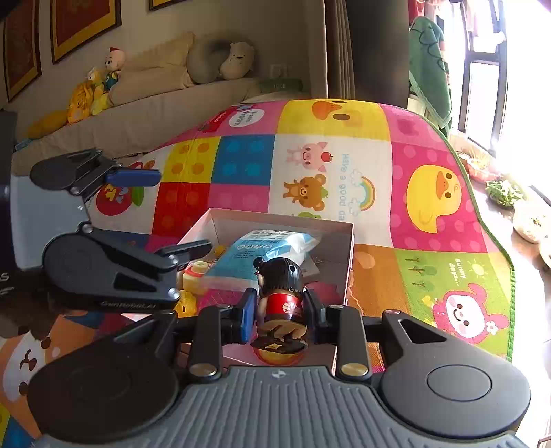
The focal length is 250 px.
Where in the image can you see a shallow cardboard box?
(348, 252)

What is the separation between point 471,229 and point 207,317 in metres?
0.48

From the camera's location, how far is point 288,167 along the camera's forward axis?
16.13 inches

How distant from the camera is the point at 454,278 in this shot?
320 millimetres

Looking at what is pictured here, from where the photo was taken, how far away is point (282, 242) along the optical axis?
26.6 cm

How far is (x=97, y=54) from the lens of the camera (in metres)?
0.97

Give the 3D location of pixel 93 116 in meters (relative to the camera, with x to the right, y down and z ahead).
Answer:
(-1.007, -0.635, 1.022)

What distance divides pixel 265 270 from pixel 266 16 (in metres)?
1.28

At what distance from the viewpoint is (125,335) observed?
0.07 metres

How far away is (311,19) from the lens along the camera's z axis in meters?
0.52

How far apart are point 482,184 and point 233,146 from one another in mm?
2135

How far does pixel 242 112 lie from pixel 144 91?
84.1cm

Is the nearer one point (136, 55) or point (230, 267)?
point (230, 267)

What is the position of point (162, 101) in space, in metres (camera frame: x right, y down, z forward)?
(-0.529, -0.595, 0.973)

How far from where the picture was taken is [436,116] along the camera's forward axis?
102.0 cm

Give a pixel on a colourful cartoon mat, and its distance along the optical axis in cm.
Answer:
(344, 155), 40.1 cm

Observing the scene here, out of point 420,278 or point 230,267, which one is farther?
point 420,278

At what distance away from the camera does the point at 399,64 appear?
725mm

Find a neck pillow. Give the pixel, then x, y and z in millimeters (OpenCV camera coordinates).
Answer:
(220, 59), at (-261, -790, 954)

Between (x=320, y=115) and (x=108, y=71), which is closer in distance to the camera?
(x=320, y=115)
